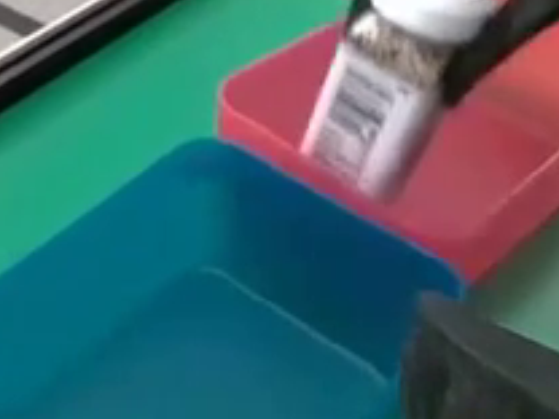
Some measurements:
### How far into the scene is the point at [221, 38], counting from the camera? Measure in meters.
0.586 m

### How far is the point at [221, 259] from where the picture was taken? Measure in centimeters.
41.8 cm

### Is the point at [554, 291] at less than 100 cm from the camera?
Yes

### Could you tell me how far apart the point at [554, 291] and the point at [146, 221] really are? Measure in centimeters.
20.3 cm

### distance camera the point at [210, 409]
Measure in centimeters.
36.5 cm

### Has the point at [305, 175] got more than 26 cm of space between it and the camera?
Yes

